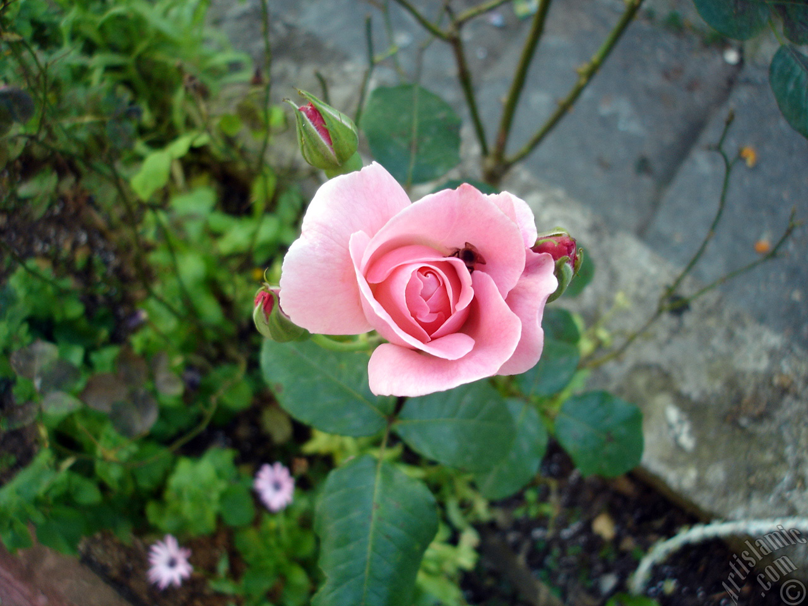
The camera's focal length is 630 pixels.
depth to the rose petal located at <329, 251>: 17.0 centimetres.
viewer distance to the pink rose located at <421, 281>: 16.8 centimetres.
which nearer the thorny stem located at <671, 291> vs the red-tipped rose bud located at <326, 137>: The red-tipped rose bud.
depth to the green leaf located at <324, 388>: 25.1 centimetres.
nearer of the spot at <754, 209> and the spot at <709, 420>: The spot at <709, 420>.
the spot at <529, 456> observed depth: 28.4 centimetres.
